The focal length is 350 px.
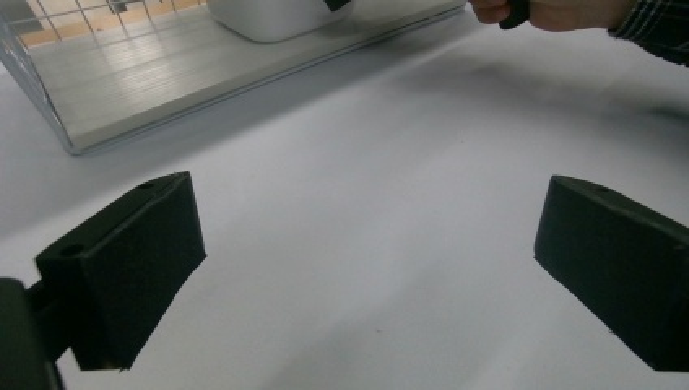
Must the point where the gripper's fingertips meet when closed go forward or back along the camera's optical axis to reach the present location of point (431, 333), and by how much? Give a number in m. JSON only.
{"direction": "forward", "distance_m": 0.036}

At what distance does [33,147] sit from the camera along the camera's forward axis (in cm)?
22.7

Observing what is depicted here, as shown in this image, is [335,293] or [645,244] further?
[335,293]

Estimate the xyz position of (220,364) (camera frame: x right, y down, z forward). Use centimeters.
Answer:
(-4.9, 6.7, 13.8)

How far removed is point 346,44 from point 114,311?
0.965ft

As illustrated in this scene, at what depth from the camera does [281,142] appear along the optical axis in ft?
0.764

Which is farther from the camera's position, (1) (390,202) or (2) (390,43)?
(2) (390,43)

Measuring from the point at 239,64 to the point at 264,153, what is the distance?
94 mm

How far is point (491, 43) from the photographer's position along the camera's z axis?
337mm

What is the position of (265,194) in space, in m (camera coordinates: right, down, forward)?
(-0.045, -0.001, 0.201)

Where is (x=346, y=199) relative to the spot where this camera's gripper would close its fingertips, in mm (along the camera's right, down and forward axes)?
(-9, 0, 88)

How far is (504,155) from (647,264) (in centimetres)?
17.2

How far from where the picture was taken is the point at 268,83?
0.283 metres

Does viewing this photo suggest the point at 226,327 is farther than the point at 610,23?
No

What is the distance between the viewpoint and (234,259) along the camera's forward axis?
17.1cm

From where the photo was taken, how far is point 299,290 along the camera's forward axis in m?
0.161

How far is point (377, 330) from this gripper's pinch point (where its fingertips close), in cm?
6.6

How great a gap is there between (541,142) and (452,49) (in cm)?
13.9

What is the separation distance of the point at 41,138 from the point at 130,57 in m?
0.092

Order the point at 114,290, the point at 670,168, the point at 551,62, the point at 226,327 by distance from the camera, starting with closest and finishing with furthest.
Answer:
the point at 114,290 → the point at 226,327 → the point at 670,168 → the point at 551,62

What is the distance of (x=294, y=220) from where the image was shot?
188 millimetres

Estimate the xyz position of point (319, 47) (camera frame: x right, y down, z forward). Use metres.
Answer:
(-0.021, -0.123, 0.293)

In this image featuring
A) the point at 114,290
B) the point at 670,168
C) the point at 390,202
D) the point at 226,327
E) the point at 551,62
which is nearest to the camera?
the point at 114,290

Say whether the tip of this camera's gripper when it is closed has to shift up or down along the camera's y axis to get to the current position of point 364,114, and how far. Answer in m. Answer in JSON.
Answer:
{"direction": "up", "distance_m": 0.061}

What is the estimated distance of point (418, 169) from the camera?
0.710 ft

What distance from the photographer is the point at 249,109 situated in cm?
25.9

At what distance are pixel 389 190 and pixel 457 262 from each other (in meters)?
0.056
